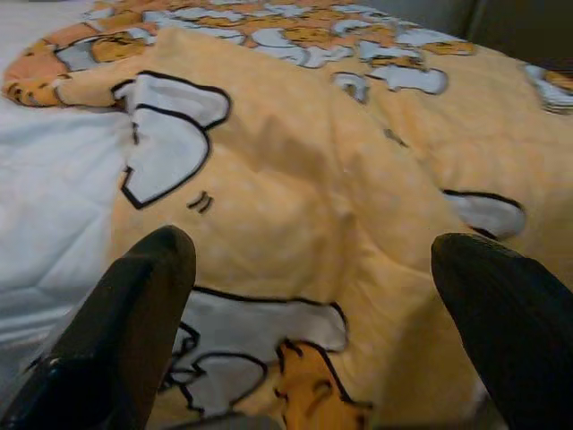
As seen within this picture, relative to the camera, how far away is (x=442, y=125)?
0.417m

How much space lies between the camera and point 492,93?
0.491m

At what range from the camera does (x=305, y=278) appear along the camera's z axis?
13.47 inches

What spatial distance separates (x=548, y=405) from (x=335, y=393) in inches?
12.33

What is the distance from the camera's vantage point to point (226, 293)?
32.8 centimetres

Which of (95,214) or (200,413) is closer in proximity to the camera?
(95,214)

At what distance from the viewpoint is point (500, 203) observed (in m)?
0.392

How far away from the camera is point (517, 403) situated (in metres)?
0.071

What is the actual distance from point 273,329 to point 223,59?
29.0 cm

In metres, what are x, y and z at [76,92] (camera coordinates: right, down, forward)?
(-0.248, -0.145, 0.435)

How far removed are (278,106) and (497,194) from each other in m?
0.252

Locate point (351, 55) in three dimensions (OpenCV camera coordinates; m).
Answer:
(0.109, -0.259, 0.593)

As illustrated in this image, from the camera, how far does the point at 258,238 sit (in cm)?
32.6

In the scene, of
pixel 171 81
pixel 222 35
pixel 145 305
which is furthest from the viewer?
pixel 222 35

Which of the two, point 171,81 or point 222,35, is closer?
point 171,81

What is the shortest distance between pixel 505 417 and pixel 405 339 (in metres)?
0.267

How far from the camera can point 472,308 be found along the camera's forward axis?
8.4cm

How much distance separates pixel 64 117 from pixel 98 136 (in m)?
0.060

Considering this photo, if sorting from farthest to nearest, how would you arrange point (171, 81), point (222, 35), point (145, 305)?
point (222, 35) → point (171, 81) → point (145, 305)

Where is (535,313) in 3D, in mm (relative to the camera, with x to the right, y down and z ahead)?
(44, 17, 64)

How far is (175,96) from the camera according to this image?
370 millimetres

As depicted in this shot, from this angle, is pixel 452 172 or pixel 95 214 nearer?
pixel 95 214

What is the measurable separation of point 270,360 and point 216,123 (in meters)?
0.247
